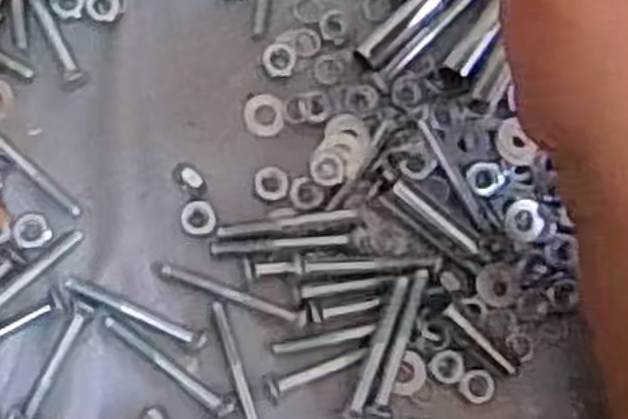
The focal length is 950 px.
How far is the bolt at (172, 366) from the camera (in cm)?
34.7
